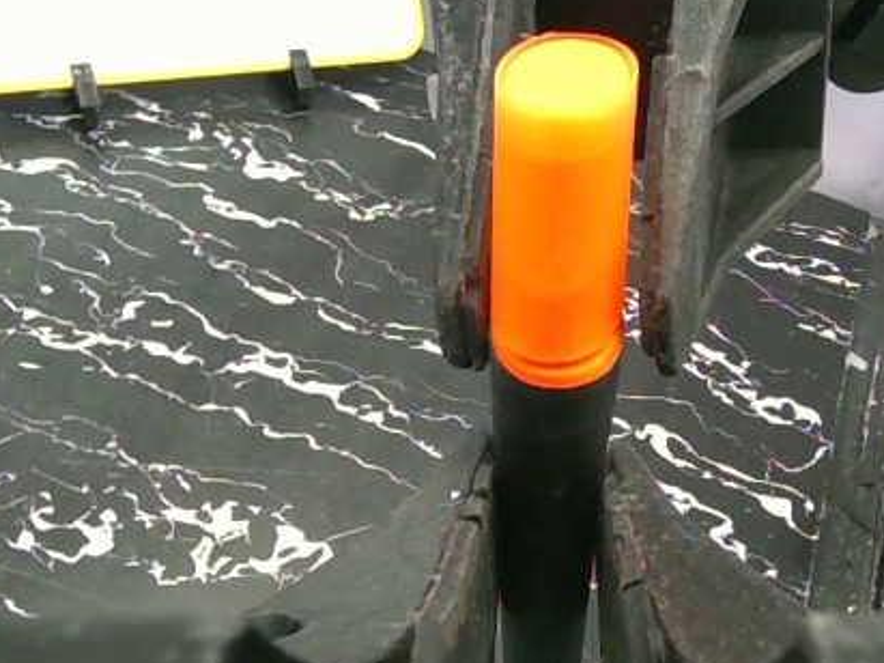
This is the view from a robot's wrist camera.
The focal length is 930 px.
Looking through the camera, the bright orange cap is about 10 centimetres away.
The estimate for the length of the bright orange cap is 4 centimetres.
